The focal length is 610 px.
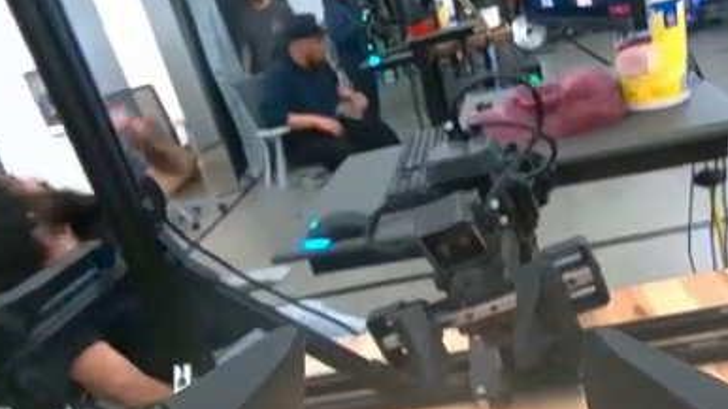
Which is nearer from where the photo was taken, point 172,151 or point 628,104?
point 628,104

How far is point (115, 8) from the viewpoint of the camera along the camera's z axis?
506.8cm

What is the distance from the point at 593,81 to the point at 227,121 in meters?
4.85

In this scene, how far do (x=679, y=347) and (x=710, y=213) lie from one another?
2.228 ft

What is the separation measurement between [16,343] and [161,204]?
0.27m

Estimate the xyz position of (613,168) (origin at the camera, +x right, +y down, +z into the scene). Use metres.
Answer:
(0.360, -0.051, 0.867)

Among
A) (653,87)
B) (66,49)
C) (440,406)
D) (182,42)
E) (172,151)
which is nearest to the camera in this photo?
(66,49)

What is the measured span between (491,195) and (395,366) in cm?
16.2

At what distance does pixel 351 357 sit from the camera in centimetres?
65.5

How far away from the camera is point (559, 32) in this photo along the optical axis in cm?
109.3

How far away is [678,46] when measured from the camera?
915 mm

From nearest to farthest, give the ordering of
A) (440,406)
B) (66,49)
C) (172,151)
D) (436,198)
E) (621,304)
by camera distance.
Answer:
1. (436,198)
2. (66,49)
3. (440,406)
4. (621,304)
5. (172,151)

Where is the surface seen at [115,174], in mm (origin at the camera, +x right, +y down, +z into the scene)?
(-238, -28, 601)

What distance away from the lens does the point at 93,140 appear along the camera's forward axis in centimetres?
59.1

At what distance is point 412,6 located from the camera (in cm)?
379.4

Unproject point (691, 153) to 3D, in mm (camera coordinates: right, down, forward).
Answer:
(463, -72, 846)

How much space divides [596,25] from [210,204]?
4.34 meters

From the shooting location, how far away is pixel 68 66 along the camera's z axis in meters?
0.58

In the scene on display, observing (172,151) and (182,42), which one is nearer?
(172,151)

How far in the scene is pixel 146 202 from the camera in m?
0.62

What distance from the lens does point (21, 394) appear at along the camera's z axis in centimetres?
72.5

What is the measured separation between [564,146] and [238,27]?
16.173 feet
